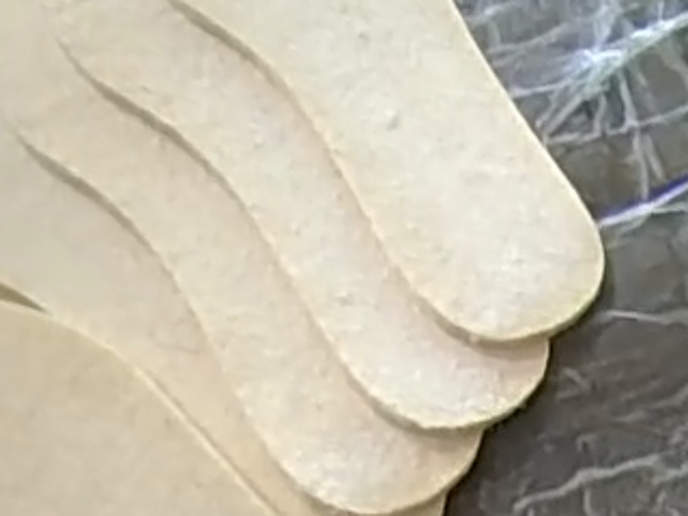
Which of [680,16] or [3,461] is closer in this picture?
[3,461]

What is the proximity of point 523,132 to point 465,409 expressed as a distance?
4.15 inches

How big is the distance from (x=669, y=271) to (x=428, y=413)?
93 millimetres

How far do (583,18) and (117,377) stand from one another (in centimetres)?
20.8

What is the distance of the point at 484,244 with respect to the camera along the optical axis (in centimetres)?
39.2

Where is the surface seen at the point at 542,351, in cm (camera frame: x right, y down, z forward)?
(6.1, 2.9, 37.8)

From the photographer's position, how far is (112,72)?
438 millimetres

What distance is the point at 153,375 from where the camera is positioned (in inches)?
15.29

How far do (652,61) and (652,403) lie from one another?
12.8 centimetres

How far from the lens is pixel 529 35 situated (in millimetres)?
445

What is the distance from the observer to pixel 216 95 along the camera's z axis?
43.3cm

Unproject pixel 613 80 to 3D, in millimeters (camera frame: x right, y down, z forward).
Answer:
(95, -63, 427)

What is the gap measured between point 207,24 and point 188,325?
0.377 feet

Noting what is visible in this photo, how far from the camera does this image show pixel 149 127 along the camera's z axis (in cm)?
42.9

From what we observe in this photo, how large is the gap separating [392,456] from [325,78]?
5.44 inches

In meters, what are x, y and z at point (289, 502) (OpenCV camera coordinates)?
(-0.016, 0.071, 0.363)

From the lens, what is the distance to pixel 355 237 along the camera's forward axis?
0.397 meters

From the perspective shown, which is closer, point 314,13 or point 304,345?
point 304,345

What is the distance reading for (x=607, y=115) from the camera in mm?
421

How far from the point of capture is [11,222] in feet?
1.389

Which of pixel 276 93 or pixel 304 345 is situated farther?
pixel 276 93
